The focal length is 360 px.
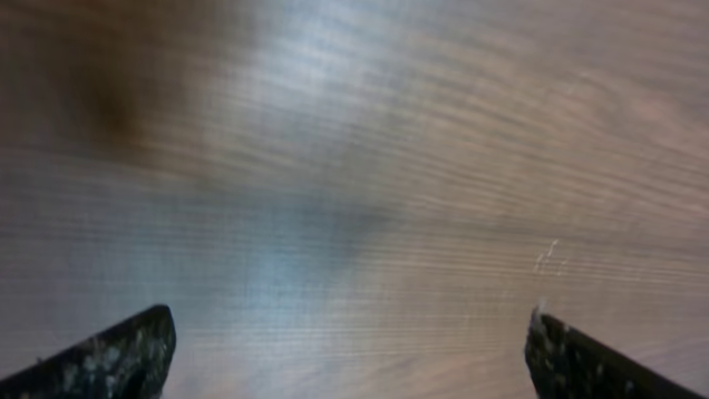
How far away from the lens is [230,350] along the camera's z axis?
159 mm

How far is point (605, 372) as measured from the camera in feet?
0.217

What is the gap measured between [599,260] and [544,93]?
4.80 inches

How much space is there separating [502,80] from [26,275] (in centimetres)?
18.4

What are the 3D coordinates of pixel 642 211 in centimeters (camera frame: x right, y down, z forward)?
(16.6, 0.7, 20.6)

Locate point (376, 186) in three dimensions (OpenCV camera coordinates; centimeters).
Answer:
(0.9, -0.5, 14.6)

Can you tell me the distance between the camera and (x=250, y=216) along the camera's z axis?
0.135 m

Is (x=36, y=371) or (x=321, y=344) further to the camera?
(x=321, y=344)

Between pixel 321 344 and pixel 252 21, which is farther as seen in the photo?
pixel 321 344

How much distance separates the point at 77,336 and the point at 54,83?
0.093 m

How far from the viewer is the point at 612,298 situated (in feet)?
0.777

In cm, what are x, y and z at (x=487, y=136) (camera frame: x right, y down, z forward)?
(5.6, -2.6, 15.2)

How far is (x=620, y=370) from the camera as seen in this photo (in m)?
0.064

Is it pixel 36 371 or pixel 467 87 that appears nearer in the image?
pixel 36 371

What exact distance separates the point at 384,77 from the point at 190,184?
0.252 ft

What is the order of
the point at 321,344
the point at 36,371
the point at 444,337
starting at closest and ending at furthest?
the point at 36,371
the point at 321,344
the point at 444,337

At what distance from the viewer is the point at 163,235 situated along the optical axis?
128 millimetres

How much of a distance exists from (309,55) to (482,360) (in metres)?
0.203

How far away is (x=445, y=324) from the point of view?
7.73 inches

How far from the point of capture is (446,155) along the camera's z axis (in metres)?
0.150

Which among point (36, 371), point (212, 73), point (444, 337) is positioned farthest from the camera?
point (444, 337)

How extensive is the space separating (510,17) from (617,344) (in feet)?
0.861

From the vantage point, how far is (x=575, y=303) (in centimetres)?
22.6
